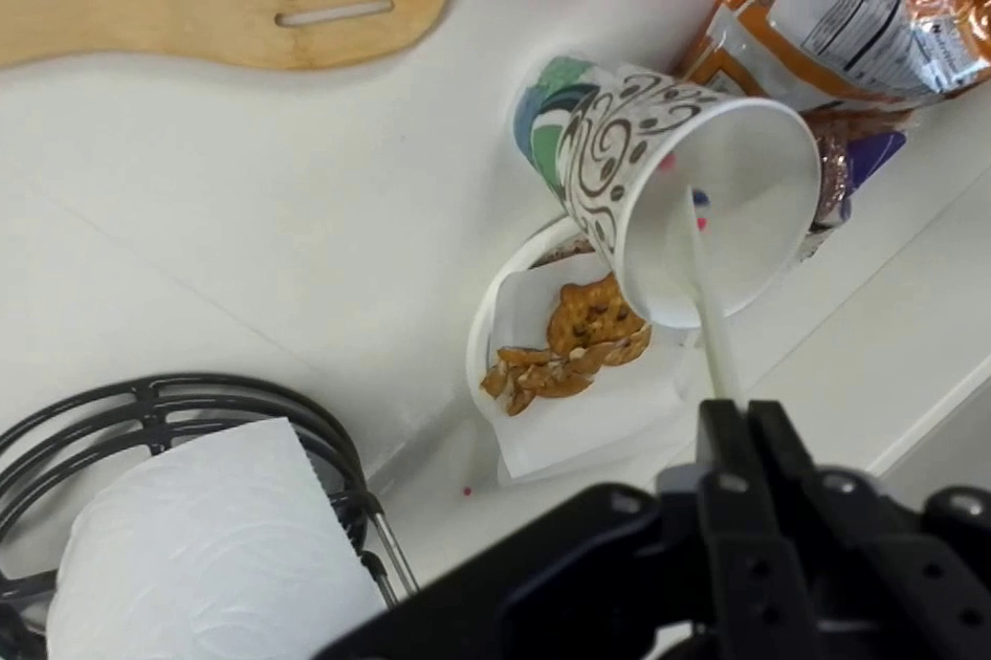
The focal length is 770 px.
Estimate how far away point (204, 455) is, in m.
0.29
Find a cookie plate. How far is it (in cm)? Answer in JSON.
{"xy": [482, 334], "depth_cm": 37.4}
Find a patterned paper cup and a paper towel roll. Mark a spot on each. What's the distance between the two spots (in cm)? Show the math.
Patterned paper cup: at (607, 156), depth ≈ 26.2 cm
Paper towel roll: at (208, 588), depth ≈ 25.6 cm
Difference across the image ≈ 19.7 cm
Depth difference = 26.2 - 25.6 = 0.6 cm
Straight-line distance = √(difference across the image² + depth difference²) = √(19.7² + 0.6²) = 19.7 cm
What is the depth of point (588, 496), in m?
0.12
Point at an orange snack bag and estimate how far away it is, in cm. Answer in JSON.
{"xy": [856, 48], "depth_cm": 32.4}
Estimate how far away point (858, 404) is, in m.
0.50
